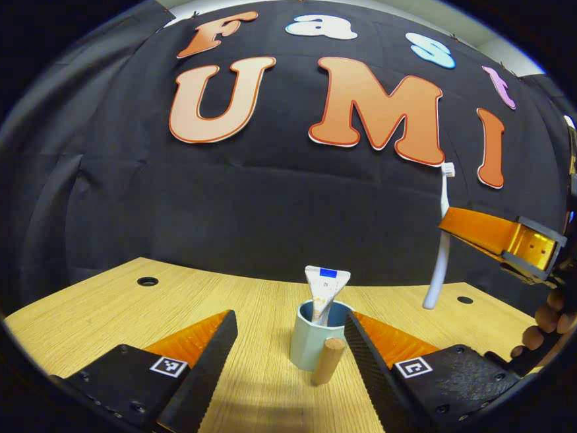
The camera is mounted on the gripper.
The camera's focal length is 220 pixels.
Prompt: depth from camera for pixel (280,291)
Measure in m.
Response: 0.525

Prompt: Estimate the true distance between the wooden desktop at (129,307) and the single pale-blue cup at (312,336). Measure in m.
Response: 0.399

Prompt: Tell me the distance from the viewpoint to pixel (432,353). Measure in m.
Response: 0.061

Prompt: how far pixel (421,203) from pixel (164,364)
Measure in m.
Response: 0.622

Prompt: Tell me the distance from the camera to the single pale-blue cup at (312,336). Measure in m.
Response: 0.229

